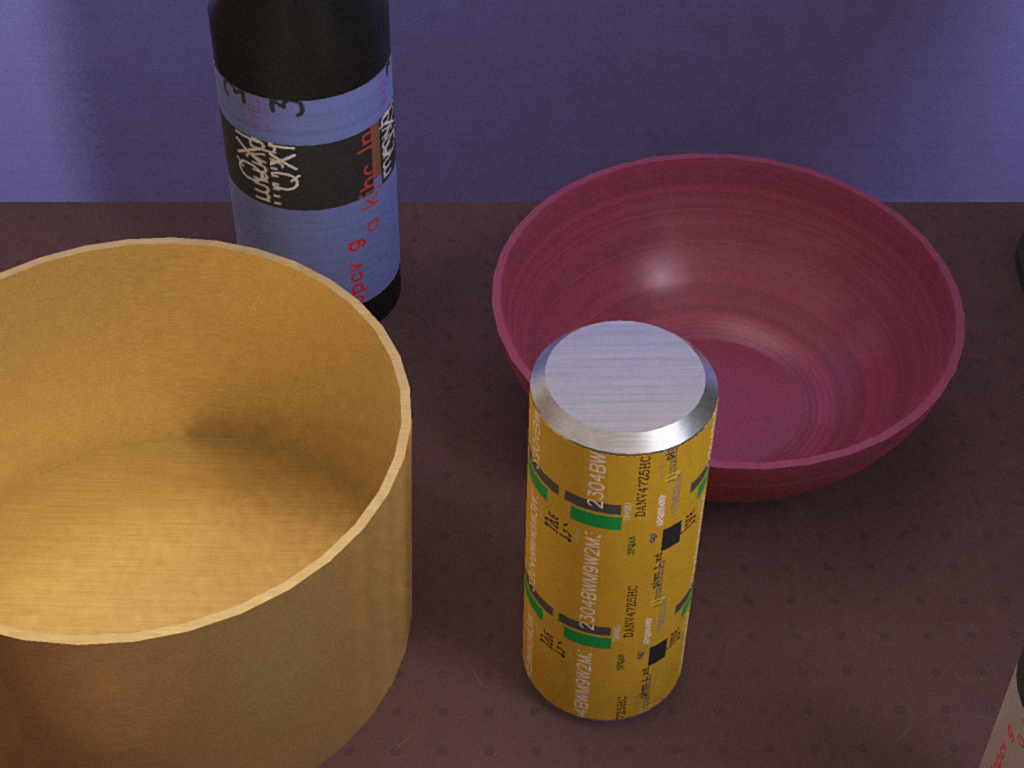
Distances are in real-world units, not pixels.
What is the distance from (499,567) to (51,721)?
0.568 ft

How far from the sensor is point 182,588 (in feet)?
1.942

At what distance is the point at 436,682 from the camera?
0.570m

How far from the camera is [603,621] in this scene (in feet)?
1.702

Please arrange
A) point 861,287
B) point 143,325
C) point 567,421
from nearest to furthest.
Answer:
1. point 567,421
2. point 143,325
3. point 861,287

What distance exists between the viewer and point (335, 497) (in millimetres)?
622

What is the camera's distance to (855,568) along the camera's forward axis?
1.991ft

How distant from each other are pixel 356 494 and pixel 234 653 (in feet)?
0.485

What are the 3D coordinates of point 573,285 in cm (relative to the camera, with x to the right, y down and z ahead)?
(2.4, -3.8, 67.4)

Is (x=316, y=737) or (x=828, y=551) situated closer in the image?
(x=316, y=737)

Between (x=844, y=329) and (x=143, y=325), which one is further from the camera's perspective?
(x=844, y=329)

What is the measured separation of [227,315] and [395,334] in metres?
0.103

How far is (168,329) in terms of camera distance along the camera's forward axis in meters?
0.607

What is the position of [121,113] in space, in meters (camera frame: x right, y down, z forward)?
(-0.220, -0.152, 0.970)

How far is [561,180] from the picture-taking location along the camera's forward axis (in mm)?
1008

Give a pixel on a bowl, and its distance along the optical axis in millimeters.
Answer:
(756, 297), 690 millimeters

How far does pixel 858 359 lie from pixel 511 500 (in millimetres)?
147

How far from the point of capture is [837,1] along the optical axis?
36.46 inches
